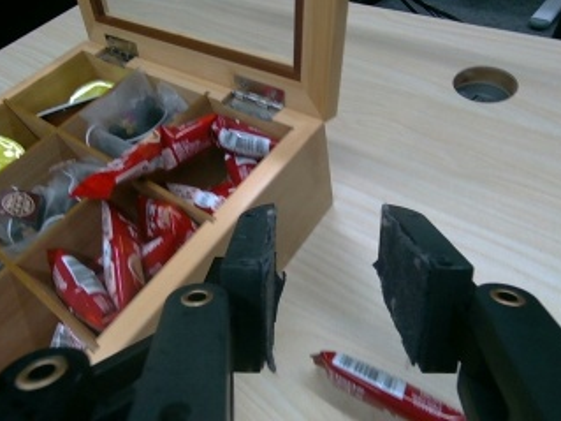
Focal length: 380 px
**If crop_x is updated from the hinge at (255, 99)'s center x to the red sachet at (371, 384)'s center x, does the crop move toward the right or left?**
Right.

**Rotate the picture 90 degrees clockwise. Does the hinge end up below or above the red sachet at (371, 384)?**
Above.

